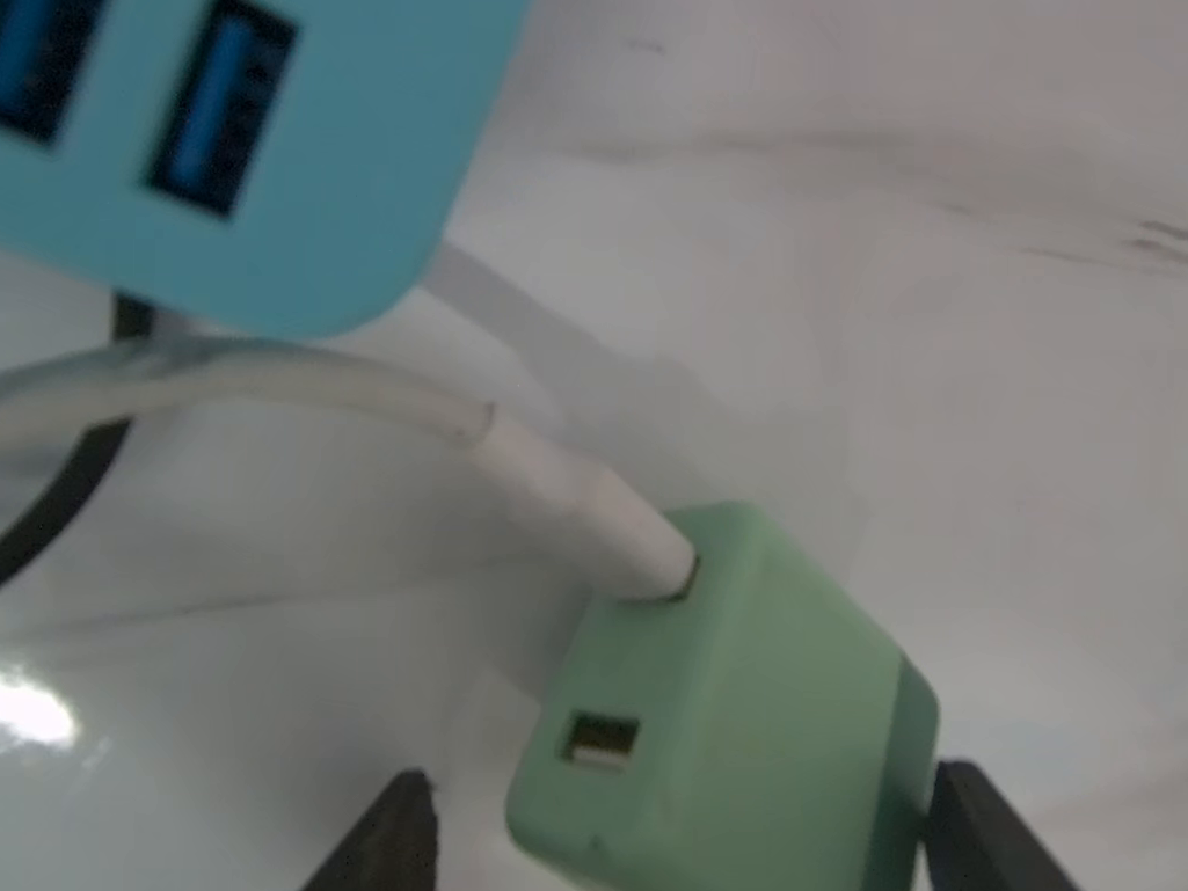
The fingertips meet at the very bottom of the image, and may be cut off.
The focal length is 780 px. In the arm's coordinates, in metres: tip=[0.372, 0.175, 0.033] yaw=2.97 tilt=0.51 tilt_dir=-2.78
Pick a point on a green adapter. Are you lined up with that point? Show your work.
Green adapter: at (736, 802)
Where the gripper would land: (671, 830)
Offset right in the image ≈ -0.001 m
Offset up in the image ≈ 0.015 m
Image right, in the arm's axes = (cos(yaw), sin(yaw)) = (cos(2.97), sin(2.97)) = (-0.985, 0.171)
Image up, in the arm's axes = (-sin(yaw), cos(yaw)) = (-0.171, -0.985)
Move = offset right · image right + offset up · image up = -0.001 · (-0.985, 0.171) + 0.015 · (-0.171, -0.985) = (-0.002, -0.015) m
Target = tip + move = (0.372, 0.175) + (-0.002, -0.015) = (0.370, 0.160) m
Length of the move = √((-0.002)² + (-0.015)²) = 0.015 m
Lined up (within 0.02 m)? 0.015 < 0.02, so yes
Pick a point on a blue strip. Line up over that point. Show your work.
Blue strip: at (422, 22)
Where the gripper would land: (671, 830)
Offset right in the image ≈ -0.027 m
Offset up in the image ≈ 0.082 m
Image right, in the arm's axes = (cos(yaw), sin(yaw)) = (cos(2.97), sin(2.97)) = (-0.985, 0.171)
Image up, in the arm's axes = (-sin(yaw), cos(yaw)) = (-0.171, -0.985)
Move = offset right · image right + offset up · image up = -0.027 · (-0.985, 0.171) + 0.082 · (-0.171, -0.985) = (0.013, -0.085) m
Target = tip + move = (0.372, 0.175) + (0.013, -0.085) = (0.385, 0.090) m
Length of the move = √(0.013² + (-0.085)²) = 0.086 m
Lined up before moving (within 0.02 m)? 0.086 ≥ 0.02, so no
